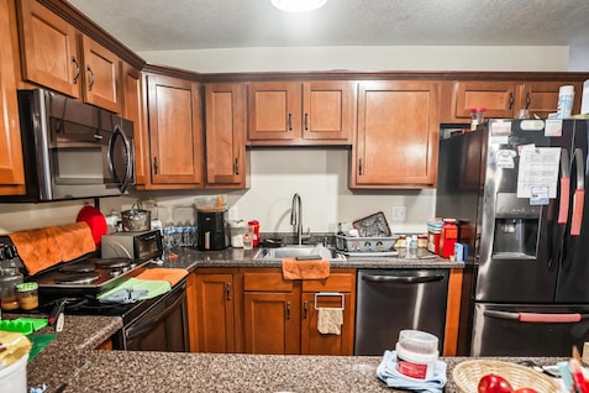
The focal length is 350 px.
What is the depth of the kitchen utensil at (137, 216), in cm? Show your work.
Opposite edges: (120, 217), (151, 217)
Real size: about 22.0 cm
Apparent size = 151 - 120 = 31 px
Depth = focal length * real size / apparent size = 350 * 22.0 / 31 = 248.4 cm
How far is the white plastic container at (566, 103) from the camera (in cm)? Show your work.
Opposite edges: (567, 85), (564, 118)
Real size: about 20.1 cm
Apparent size = sqrt((567 - 564)^2 + (118 - 85)^2) = 33 px
Depth = focal length * real size / apparent size = 350 * 20.1 / 33 = 213.2 cm
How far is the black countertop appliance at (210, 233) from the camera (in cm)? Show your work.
Opposite edges: (212, 211), (212, 250)
Real size: about 30.6 cm
Apparent size = 250 - 211 = 39 px
Depth = focal length * real size / apparent size = 350 * 30.6 / 39 = 274.6 cm
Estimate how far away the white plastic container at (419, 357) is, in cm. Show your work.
Opposite edges: (417, 330), (417, 379)
Real size: about 13.2 cm
Apparent size = 379 - 330 = 49 px
Depth = focal length * real size / apparent size = 350 * 13.2 / 49 = 94.3 cm
